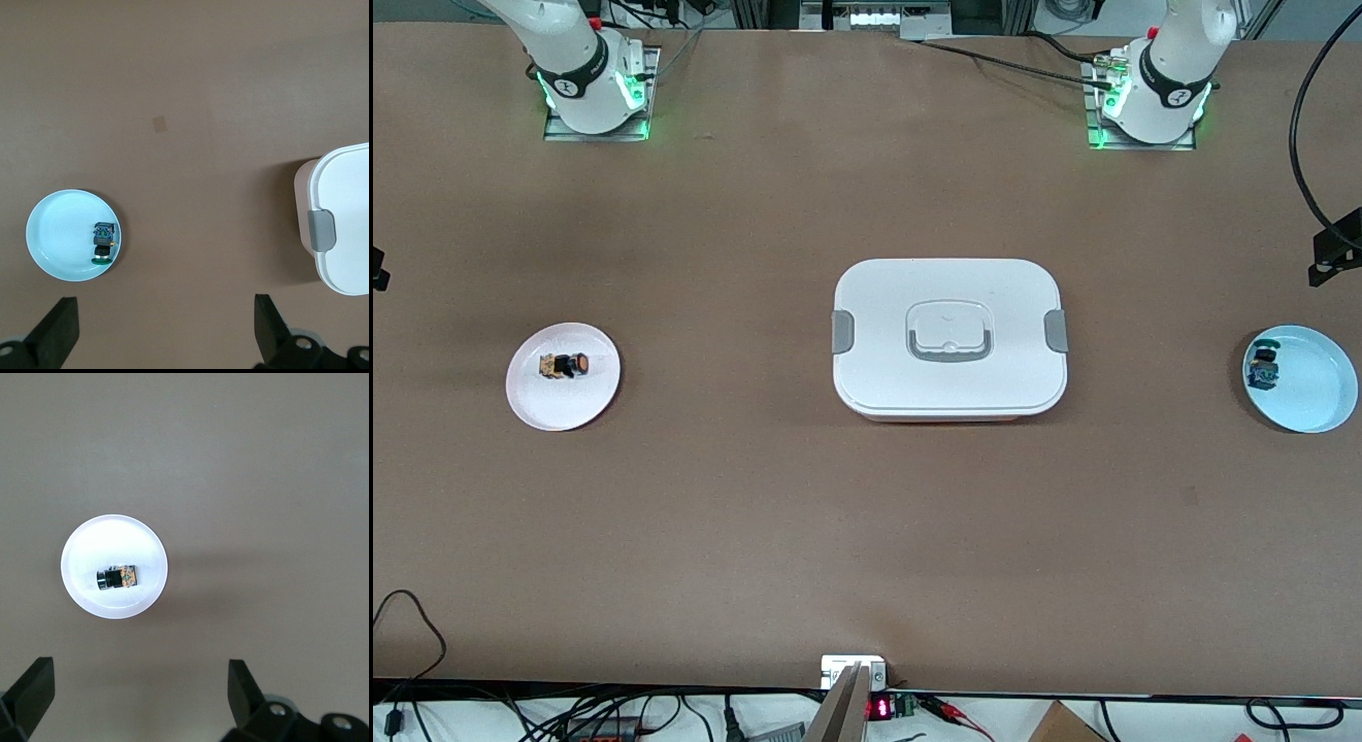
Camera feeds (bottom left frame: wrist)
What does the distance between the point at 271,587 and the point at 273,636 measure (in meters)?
0.096

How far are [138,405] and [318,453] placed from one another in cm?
32.1

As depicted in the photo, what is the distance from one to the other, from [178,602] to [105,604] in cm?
13.3

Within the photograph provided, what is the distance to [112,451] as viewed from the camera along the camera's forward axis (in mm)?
498

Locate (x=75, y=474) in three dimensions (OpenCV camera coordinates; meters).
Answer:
(-0.187, -0.142, 0.498)

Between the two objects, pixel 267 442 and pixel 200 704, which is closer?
pixel 267 442

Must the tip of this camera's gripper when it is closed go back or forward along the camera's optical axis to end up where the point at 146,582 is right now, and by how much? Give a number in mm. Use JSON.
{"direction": "forward", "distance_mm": 369}

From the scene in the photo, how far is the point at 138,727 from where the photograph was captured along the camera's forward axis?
579 millimetres

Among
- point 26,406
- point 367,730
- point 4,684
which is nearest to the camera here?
point 367,730

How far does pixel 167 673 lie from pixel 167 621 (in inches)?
4.08

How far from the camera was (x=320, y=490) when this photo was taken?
0.541m

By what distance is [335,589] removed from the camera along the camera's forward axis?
0.571 meters

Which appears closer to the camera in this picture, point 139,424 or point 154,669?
point 139,424

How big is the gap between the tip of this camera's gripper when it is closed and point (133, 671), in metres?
0.435

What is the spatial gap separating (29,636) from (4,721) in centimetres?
50.0

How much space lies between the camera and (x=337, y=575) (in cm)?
56.8

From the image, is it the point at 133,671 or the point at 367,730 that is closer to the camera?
the point at 367,730

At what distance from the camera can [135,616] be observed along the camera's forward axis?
54.6cm

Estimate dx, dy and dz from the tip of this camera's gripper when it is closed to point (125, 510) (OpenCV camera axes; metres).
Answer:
(-0.081, -0.143, 0.352)

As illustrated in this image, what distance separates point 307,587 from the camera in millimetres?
566

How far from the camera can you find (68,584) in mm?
512

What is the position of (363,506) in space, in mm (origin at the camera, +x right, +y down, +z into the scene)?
(319, -91, 552)

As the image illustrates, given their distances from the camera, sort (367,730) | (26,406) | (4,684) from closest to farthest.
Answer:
(367,730) < (26,406) < (4,684)

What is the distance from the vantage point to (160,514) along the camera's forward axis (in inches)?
20.53

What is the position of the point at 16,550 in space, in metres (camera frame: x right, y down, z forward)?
(-0.299, -0.012, 0.507)

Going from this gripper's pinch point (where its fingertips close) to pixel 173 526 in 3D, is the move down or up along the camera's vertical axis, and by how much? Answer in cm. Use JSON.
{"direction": "up", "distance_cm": 11.5}

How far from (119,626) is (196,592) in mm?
156
